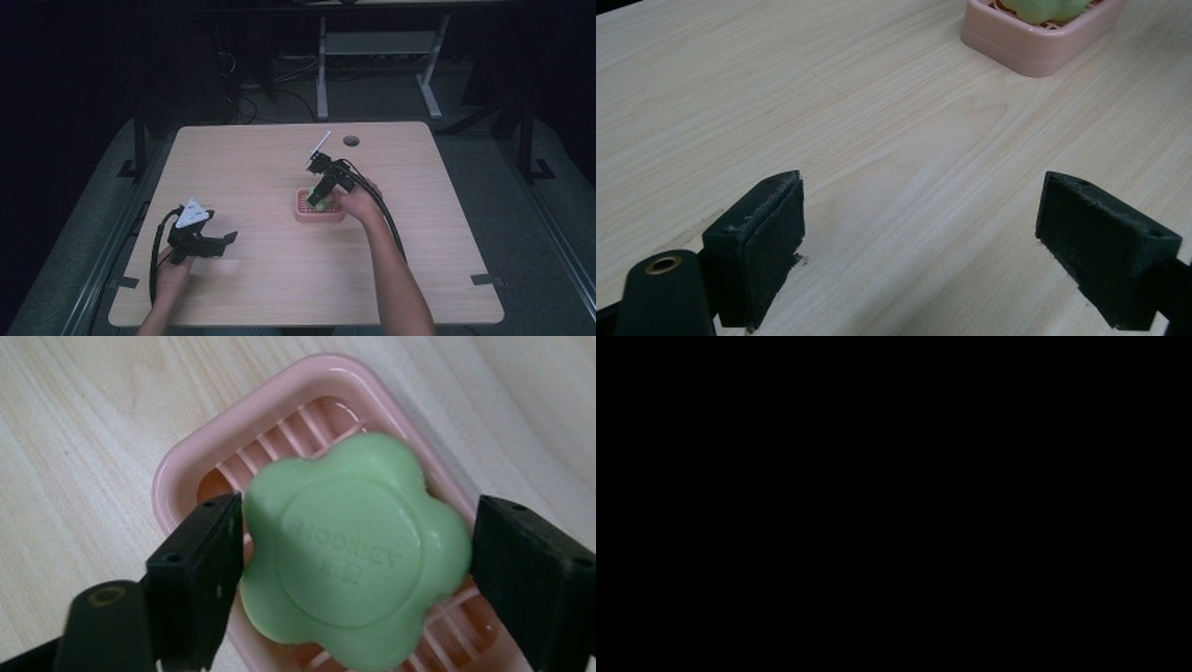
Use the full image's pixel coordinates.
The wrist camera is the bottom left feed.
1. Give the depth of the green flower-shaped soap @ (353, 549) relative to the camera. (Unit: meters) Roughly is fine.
0.10 m from the camera.
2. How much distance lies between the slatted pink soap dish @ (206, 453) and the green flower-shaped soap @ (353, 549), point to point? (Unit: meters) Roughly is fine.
It's about 0.06 m.
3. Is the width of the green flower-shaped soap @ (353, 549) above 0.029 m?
yes
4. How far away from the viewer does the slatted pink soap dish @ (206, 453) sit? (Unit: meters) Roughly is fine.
The slatted pink soap dish @ (206, 453) sits about 0.12 m away.
